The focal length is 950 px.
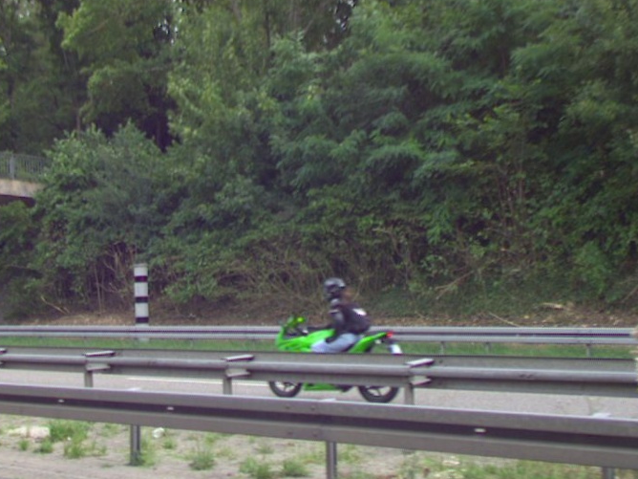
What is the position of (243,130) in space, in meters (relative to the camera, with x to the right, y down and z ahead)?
(-2.45, -3.34, 30.53)

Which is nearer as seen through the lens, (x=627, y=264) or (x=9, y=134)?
(x=627, y=264)

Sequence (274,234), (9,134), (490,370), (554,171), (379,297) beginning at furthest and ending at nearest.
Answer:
(9,134) → (274,234) → (379,297) → (554,171) → (490,370)

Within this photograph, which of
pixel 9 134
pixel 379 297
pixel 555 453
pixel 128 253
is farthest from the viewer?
pixel 9 134

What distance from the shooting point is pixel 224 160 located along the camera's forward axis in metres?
29.6

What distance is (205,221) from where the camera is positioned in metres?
31.1

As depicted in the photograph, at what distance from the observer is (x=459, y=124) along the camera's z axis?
26.8m

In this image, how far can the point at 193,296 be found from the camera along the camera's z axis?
3073 cm

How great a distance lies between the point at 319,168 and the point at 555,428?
21543 mm

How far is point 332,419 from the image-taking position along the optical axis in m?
7.00

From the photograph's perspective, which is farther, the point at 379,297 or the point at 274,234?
the point at 274,234

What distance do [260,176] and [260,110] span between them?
203 cm

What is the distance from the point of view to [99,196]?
31611mm

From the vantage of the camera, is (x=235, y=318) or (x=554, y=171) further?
(x=235, y=318)

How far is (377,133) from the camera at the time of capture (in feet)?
87.0

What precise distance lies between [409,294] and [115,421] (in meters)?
17.5

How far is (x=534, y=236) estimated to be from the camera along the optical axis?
81.1ft

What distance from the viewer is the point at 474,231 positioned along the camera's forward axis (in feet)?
82.0

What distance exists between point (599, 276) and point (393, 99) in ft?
28.1

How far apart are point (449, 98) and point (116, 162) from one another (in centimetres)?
1092

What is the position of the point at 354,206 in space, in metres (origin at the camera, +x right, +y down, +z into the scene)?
(0.91, -0.89, 27.18)

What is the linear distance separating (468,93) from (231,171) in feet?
25.3

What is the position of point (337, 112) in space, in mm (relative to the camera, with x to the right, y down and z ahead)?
(467, -3788, 30393)
